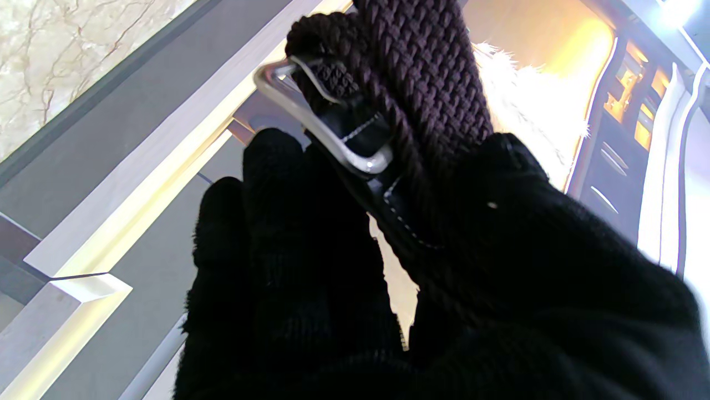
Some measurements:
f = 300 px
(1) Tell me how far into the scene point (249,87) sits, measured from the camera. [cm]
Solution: Around 40.2 cm.
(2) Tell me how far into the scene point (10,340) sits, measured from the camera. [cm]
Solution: Around 27.4 cm.
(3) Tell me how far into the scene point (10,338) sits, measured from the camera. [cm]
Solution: Around 27.4 cm.
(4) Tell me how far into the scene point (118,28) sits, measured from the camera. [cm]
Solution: Around 32.3 cm.
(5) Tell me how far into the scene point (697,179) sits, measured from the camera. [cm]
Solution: Around 70.9 cm.
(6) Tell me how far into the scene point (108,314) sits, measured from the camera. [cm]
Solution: Around 30.2 cm.
